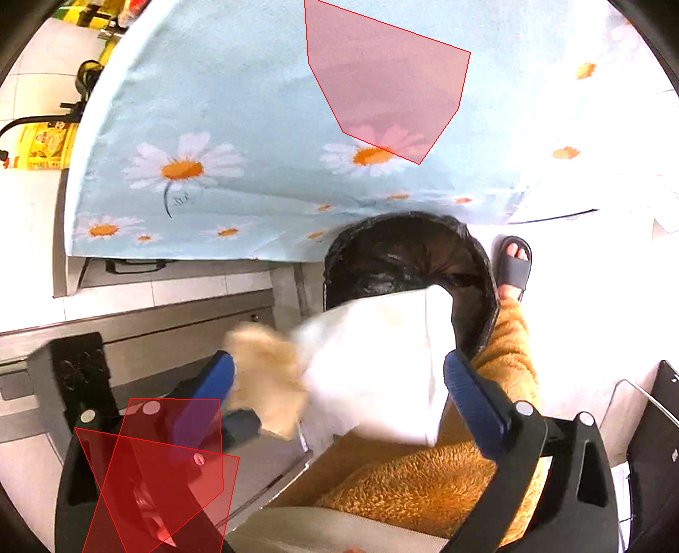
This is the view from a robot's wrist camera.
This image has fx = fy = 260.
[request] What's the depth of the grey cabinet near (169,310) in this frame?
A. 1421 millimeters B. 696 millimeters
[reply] B
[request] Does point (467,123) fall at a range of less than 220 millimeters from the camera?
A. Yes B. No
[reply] A
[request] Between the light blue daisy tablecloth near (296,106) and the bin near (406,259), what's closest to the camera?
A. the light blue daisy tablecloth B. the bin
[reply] A
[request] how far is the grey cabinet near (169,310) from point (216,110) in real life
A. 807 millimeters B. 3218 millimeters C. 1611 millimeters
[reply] A
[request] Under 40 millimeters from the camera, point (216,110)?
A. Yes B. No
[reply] B
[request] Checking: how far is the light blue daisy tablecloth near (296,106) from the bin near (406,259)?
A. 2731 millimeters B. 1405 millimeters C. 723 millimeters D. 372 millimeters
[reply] D
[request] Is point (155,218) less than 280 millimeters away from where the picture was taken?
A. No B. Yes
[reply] B
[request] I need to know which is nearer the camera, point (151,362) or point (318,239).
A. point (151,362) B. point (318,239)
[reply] B
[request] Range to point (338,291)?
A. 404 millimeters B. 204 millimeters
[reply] A
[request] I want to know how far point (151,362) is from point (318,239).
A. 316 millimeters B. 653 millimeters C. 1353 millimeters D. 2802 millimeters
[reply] B
